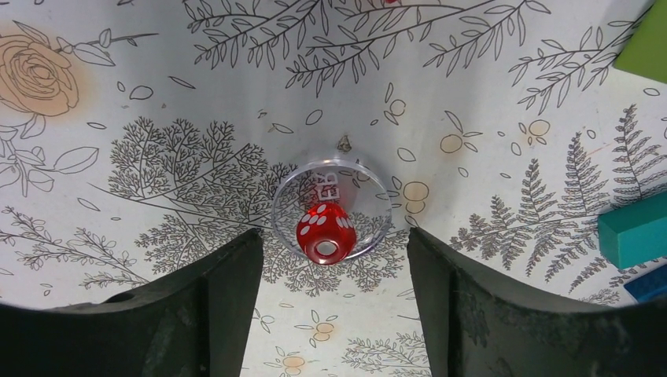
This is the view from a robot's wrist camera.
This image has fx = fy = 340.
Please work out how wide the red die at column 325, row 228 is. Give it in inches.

approximately 0.8 in

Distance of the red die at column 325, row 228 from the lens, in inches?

approximately 4.9 in

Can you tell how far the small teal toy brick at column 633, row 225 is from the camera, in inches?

approximately 5.6 in

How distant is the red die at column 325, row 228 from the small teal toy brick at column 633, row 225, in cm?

approximately 13.2 cm

